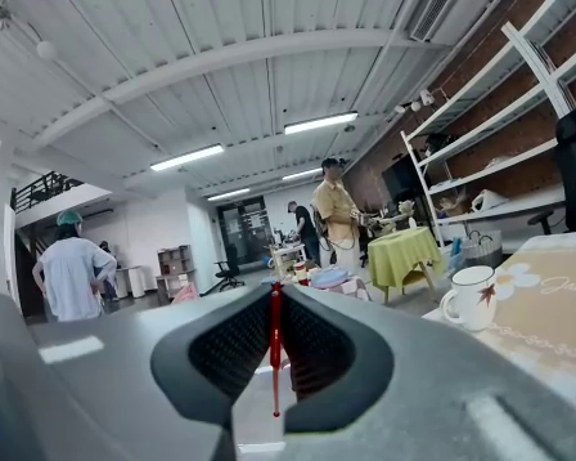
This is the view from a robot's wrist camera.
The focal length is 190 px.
(1) Find the depth of the spot at [395, 188]. A rough figure will do.
Solution: 3.5 metres.
(2) Give me the range from the camera to the spot at [383, 156]. A rough figure will do.
Solution: 4.0 metres.
(3) does the camera sit more than 0.5 metres from the spot at [158, 34]
True or false?
Solution: True.
(4) I'd like the distance from the camera to the spot at [221, 225]. A rough figure will do.
Solution: 4.8 metres.
(5) Between the spot at [253, 268] and the spot at [436, 216], what's closest to the camera?
Solution: The spot at [436, 216].
(6) Let me know the depth of the spot at [315, 250]. A rough figure will do.
Solution: 3.6 metres.
